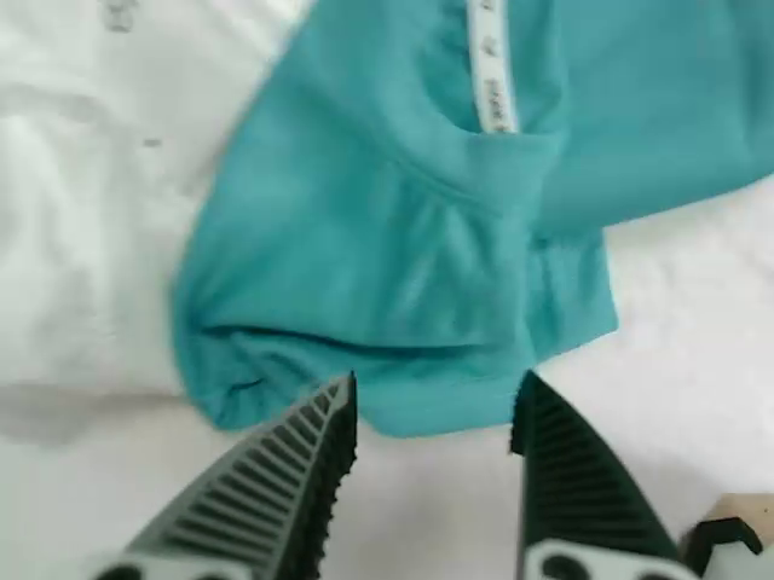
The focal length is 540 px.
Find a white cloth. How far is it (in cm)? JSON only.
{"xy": [73, 181], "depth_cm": 18.1}
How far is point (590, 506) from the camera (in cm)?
8.7
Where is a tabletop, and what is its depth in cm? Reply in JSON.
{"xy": [677, 351], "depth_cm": 18.0}
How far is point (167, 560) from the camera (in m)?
0.076
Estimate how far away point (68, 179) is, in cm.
18.0
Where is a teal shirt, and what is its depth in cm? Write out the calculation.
Location: (399, 242)
Opposite edges: (472, 62), (472, 427)
Apparent span = 427 − 62 = 365 px
Physical span ≈ 12.5 cm
Depth = focal length × physical span ÷ apparent span = 540 × 12.5 ÷ 365 = 18.5 cm
